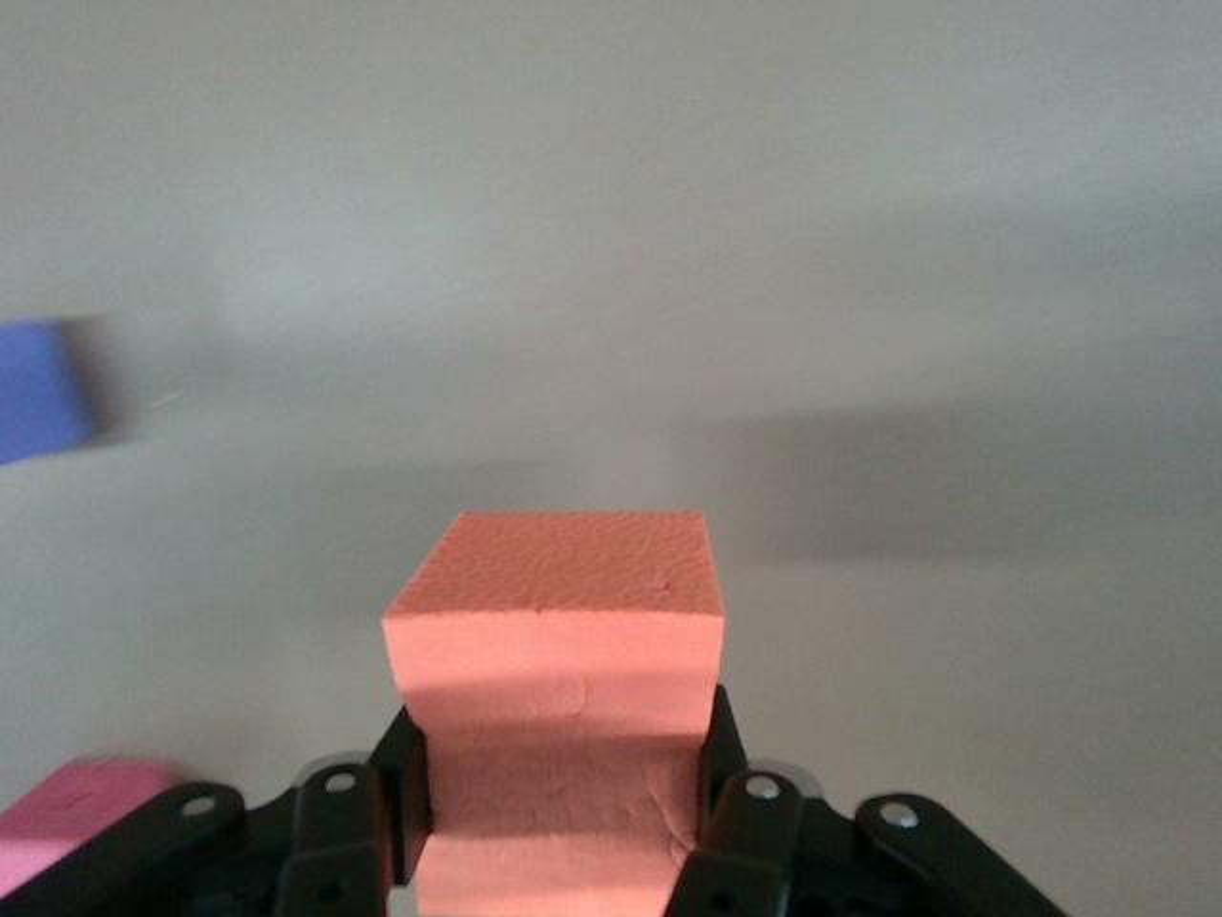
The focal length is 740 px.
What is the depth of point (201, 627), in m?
0.373
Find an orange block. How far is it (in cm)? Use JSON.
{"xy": [554, 639], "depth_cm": 12.9}
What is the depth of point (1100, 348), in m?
0.280
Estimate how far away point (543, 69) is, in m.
0.279
